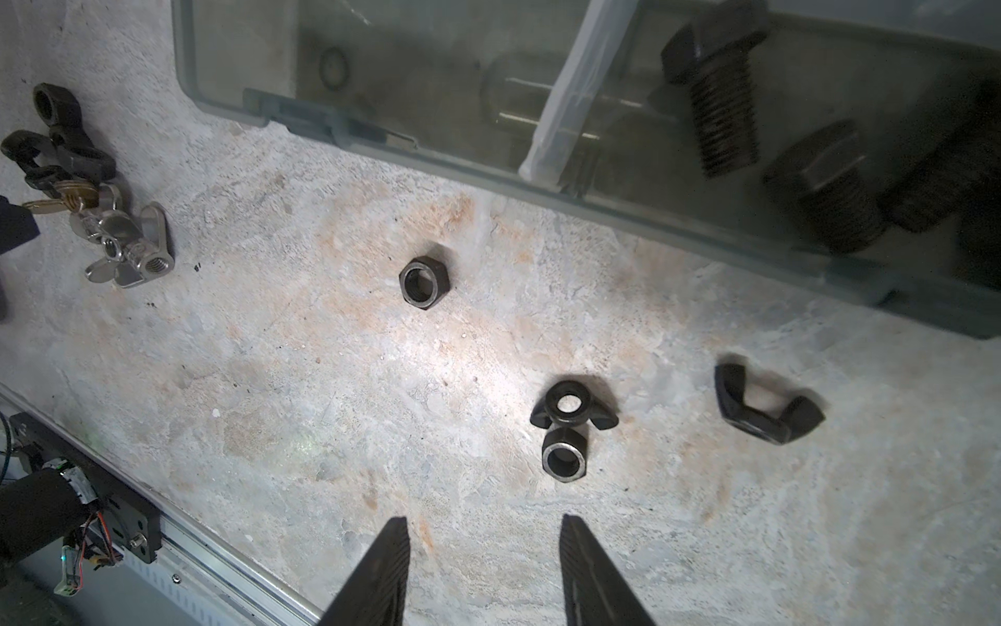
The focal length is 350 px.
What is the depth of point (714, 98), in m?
0.104
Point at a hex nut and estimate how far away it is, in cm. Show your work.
Pixel: (425, 285)
Edges: (405, 300), (442, 263)
Size in the image = √((442 - 405)² + (300 - 263)²) = 52 px
Actual size ≈ 2.4 cm
Distance = focal length · actual size / size in the image = 350 · 2.4 / 52 = 16.2 cm
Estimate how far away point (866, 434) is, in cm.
13.1
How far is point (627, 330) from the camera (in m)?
0.149
